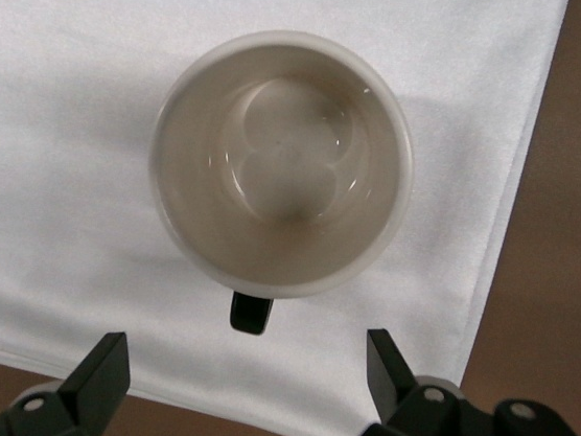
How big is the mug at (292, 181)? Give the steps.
Actual size ~ 13.5 cm
Endpoints: (213, 50), (350, 277)
Size in the image = sqrt((350 - 213)**2 + (277 - 50)**2) = 265 px
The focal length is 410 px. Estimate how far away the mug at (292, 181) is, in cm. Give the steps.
Distance from the camera = focal length * actual size / size in the image = 410 * 13.5 / 265 = 20.9 cm
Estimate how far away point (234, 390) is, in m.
0.24
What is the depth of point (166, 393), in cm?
24.4
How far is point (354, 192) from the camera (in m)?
0.22
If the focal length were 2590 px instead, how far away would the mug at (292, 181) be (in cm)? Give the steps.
Distance from the camera = focal length * actual size / size in the image = 2590 * 13.5 / 265 = 131.9 cm
